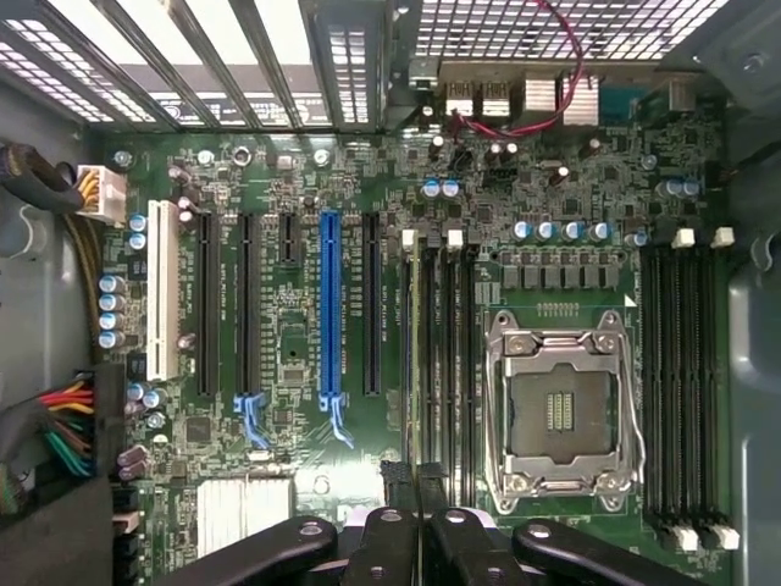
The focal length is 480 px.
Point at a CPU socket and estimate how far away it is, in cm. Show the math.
Pixel: (563, 430)
Edges: (561, 330), (565, 494)
Size in the image = sqrt((565 - 561)^2 + (494 - 330)^2) = 164 px
Real size: about 8.3 cm
Distance = focal length * real size / size in the image = 480 * 8.3 / 164 = 24.3 cm
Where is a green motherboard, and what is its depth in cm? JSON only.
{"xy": [437, 263], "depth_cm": 24.4}
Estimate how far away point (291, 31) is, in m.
0.16
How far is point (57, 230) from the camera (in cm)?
21.8
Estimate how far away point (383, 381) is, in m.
0.24
